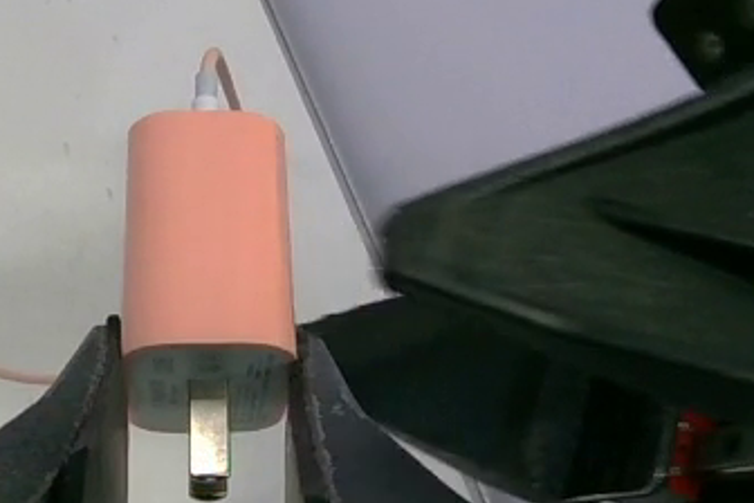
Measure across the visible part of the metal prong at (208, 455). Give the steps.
True size: about 1.8 cm
Endpoints: (208, 382), (208, 499)
Size in pixels = 499 - 382 = 117 px
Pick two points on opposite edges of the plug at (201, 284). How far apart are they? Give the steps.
True size: about 2.5 cm
Endpoints: (124, 284), (290, 284)
Size in pixels = 290 - 124 = 166 px
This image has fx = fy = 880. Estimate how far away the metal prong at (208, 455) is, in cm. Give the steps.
Depth = focal length * true size / size in pixels = 880 * 1.8 / 117 = 13.5 cm
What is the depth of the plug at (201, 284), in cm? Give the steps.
Depth = focal length * true size / size in pixels = 880 * 2.5 / 166 = 13.3 cm
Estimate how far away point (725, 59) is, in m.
0.242
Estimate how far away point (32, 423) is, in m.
0.101
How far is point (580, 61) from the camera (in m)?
0.695
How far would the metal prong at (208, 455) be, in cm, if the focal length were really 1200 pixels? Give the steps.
Depth = focal length * true size / size in pixels = 1200 * 1.8 / 117 = 18.5 cm
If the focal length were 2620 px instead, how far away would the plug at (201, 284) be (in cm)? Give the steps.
Depth = focal length * true size / size in pixels = 2620 * 2.5 / 166 = 39.5 cm
